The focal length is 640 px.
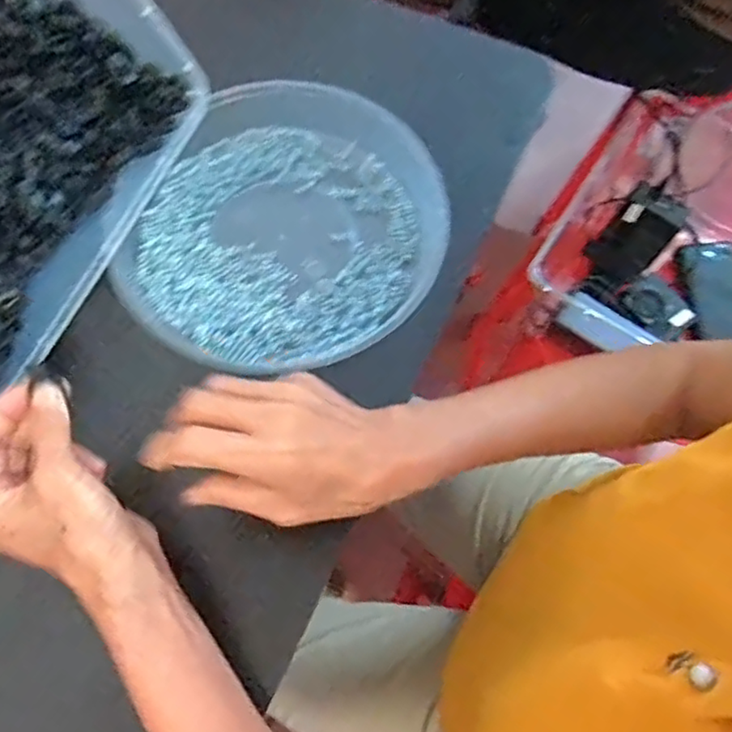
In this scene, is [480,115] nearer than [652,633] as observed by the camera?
No

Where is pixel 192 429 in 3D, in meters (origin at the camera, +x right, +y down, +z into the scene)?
(-0.085, 0.031, 0.314)

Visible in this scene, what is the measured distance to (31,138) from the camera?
439mm

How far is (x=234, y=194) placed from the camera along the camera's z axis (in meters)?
0.498

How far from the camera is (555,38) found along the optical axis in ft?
3.288

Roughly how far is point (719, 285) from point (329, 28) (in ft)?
1.789

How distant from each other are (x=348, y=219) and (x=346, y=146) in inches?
2.41

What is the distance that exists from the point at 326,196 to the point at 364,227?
1.63 inches

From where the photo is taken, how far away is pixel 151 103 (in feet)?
1.524

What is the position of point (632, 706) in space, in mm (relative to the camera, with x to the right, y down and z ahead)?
(104, 133, 250)

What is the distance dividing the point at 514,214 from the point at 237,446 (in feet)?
4.092

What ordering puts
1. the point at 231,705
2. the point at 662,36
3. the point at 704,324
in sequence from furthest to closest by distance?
the point at 662,36, the point at 704,324, the point at 231,705

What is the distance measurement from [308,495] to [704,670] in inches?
7.27

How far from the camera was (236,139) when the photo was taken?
1.695 feet

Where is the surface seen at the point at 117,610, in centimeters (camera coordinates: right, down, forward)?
(-11.8, 11.7, 30.5)

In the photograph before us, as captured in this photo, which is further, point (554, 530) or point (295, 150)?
point (295, 150)

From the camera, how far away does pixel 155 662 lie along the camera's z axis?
1.007ft

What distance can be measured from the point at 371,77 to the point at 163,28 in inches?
11.00

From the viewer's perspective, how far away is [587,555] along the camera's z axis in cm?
34.6

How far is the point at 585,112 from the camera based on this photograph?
3.632ft

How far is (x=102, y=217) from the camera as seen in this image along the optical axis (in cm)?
44.6

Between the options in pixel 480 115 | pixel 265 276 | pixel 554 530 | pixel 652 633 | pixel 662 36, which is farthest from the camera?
pixel 662 36
